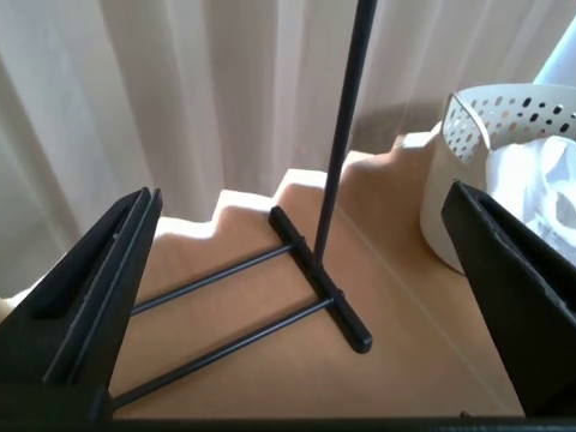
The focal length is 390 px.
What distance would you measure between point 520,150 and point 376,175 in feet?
1.70

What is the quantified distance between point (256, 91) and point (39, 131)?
401mm

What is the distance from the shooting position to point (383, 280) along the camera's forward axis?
0.92 meters

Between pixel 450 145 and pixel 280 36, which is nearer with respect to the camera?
pixel 280 36

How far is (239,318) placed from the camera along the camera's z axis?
830mm

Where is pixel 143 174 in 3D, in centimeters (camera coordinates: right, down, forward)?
(-31.0, -8.9, 82.5)

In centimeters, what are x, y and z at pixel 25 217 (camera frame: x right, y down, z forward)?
(-50.0, 0.3, 72.2)

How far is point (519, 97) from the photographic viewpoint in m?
0.93

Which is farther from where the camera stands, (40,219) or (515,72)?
(515,72)

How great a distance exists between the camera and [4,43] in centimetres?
46.1

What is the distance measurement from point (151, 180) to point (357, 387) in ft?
1.97

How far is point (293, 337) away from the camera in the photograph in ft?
2.67

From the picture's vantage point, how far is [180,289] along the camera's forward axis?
0.84 meters

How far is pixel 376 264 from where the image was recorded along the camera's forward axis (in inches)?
37.29

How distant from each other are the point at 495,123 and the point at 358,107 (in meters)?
0.33

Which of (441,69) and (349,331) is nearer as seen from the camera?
(349,331)

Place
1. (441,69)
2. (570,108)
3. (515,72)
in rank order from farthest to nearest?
1. (515,72)
2. (441,69)
3. (570,108)

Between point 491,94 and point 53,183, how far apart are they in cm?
92.7

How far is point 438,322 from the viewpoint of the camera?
2.817 feet

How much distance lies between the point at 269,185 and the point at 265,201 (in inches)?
2.23

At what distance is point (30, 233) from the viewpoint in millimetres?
749

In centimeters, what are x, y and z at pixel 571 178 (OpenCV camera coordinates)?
(49.3, -6.6, 69.5)

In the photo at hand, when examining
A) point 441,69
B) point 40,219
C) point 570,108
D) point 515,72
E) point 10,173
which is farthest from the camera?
point 515,72
